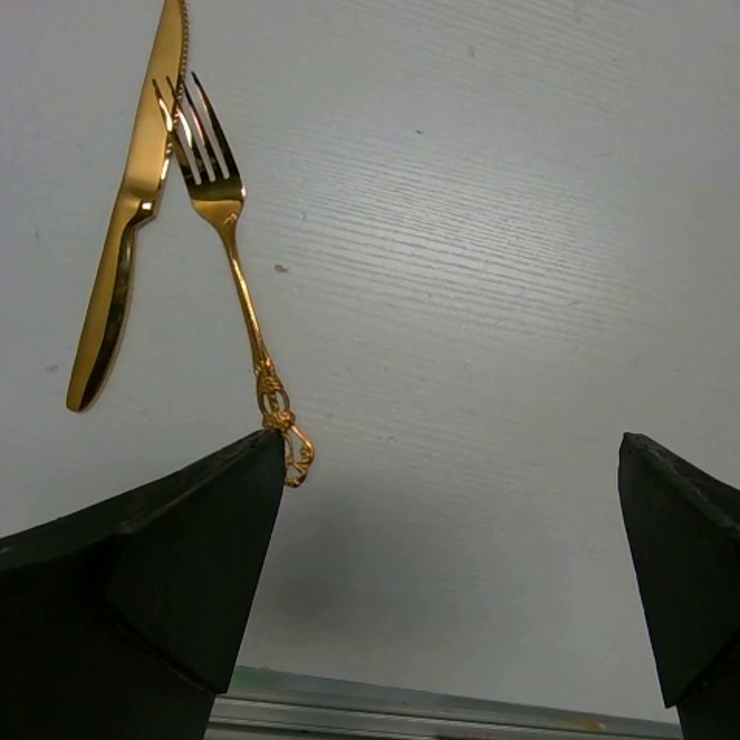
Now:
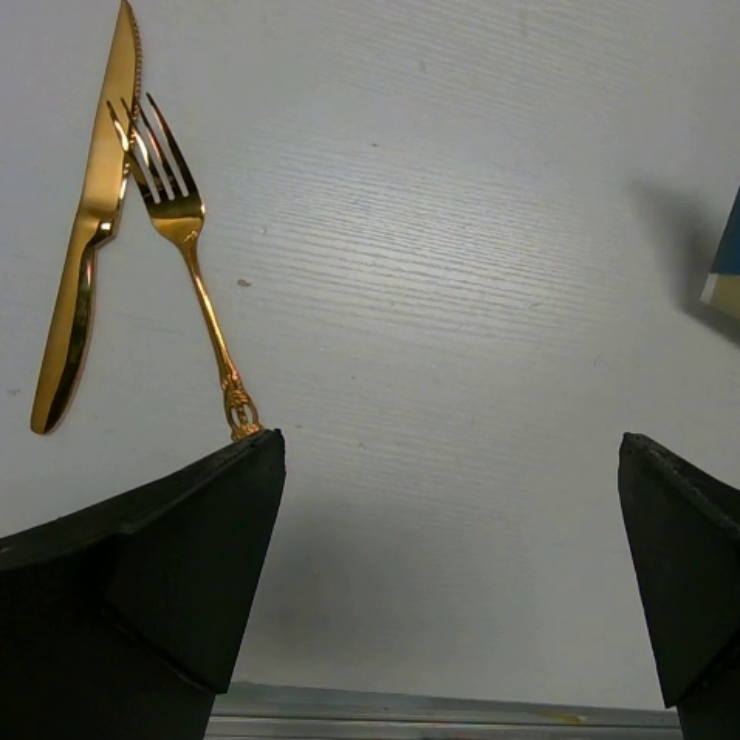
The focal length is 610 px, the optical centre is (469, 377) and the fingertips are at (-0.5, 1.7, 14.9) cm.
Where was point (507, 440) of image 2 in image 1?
[541, 440]
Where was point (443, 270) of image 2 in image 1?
[483, 263]
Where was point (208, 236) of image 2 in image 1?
[247, 219]
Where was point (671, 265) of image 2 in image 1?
[719, 266]
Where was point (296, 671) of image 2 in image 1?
[316, 660]
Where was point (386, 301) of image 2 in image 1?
[423, 292]
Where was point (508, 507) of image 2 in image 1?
[539, 507]
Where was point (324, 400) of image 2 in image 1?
[356, 390]
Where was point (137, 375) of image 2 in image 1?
[171, 357]
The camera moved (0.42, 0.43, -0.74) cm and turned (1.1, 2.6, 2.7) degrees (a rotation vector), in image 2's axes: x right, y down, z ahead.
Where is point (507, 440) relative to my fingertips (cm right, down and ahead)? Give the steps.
In image 1: (541, 440)
Lens distortion: small
Corrected for the turn = (541, 440) rotated by (-1.1, -2.6, -2.7) degrees = (516, 449)
Shift in x = 516 − 507 = 9 px, too small to triangulate
Depth ≈ 34.2 cm
Right of the camera = (x − centre x) × depth / focal length = (507 − 469) × 34.2 / 610 = 2.1 cm
Down from the camera = (y − centre y) × depth / focal length = (440 − 377) × 34.2 / 610 = 3.5 cm
Offset = (right, down, depth) − fingertips = (2.1, 3.5, 34.2) − (-0.5, 1.7, 14.9) = (2.6, 1.8, 19.3) cm
Would the fingertips close on that exact spot? no
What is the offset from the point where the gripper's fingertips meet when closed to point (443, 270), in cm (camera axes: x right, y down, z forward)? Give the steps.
In image 1: (483, 263)
Lens distortion: small
Corrected for the turn = (483, 263) rotated by (-1.1, -2.6, -2.7) degrees = (450, 275)
Shift in x = 450 − 443 = 7 px, too small to triangulate
Depth ≈ 33.4 cm
Right of the camera = (x − centre x) × depth / focal length = (443 − 469) × 33.4 / 610 = -1.4 cm
Down from the camera = (y − centre y) × depth / focal length = (270 − 377) × 33.4 / 610 = -5.9 cm
Offset = (right, down, depth) − fingertips = (-1.4, -5.9, 33.4) − (-0.5, 1.7, 14.9) = (-0.9, -7.6, 18.5) cm
Would the fingertips close on that exact spot? no
